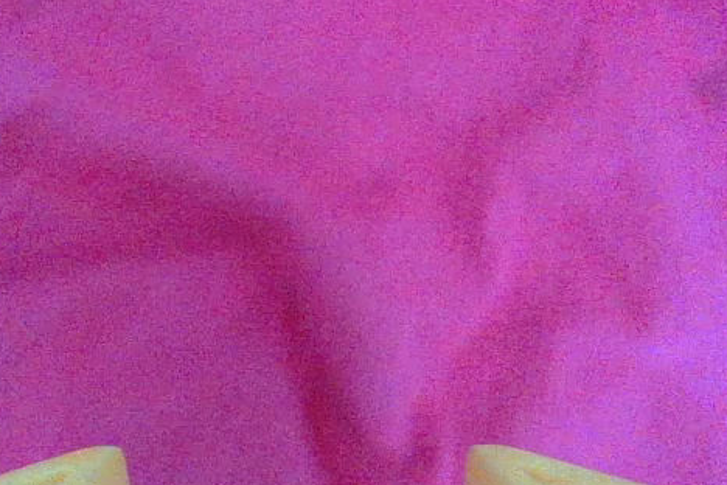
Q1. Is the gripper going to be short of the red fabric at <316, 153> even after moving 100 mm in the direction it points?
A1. No.

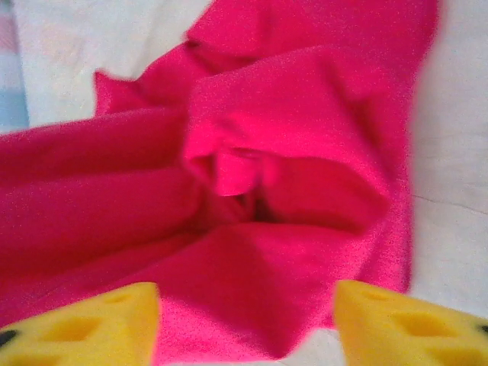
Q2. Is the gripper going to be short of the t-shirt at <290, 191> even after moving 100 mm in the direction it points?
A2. No.

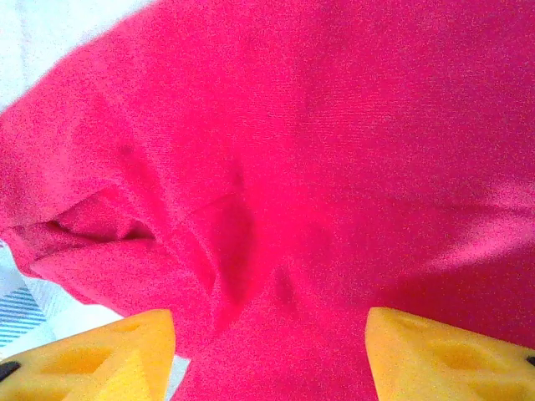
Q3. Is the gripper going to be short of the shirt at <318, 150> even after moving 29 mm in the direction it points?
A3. Yes.

